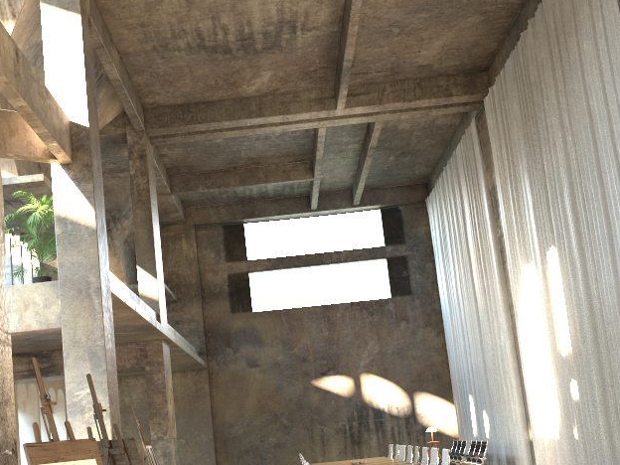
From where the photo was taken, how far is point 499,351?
70.1ft

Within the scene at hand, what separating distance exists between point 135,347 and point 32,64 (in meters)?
6.87

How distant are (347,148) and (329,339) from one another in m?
6.97

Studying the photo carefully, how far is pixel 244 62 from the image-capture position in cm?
1898

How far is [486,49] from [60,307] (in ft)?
38.1

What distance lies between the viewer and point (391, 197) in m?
29.9

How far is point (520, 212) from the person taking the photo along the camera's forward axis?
18.8 meters

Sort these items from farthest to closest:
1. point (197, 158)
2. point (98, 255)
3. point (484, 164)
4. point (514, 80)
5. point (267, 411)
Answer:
point (267, 411) → point (197, 158) → point (484, 164) → point (514, 80) → point (98, 255)

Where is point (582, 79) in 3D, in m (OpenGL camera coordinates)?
(4.38, 2.43, -14.62)

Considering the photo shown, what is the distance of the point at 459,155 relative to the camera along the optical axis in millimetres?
24083

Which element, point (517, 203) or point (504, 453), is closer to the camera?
point (517, 203)

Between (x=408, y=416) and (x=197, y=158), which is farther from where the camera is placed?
(x=408, y=416)

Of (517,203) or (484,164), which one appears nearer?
(517,203)

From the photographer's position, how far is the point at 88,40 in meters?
13.7

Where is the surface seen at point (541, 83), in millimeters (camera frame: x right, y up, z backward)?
(4289, 2743, -16874)

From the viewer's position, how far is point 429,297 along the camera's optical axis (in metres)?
29.5

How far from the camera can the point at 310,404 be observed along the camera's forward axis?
93.8 feet

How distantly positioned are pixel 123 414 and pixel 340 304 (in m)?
8.08

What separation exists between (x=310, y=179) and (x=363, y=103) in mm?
5565

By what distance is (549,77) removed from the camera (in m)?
16.3

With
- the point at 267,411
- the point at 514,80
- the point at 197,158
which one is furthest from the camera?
the point at 267,411

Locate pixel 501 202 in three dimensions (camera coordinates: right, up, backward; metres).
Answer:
(4.34, 0.67, -20.30)

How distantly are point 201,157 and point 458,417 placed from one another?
11451 mm
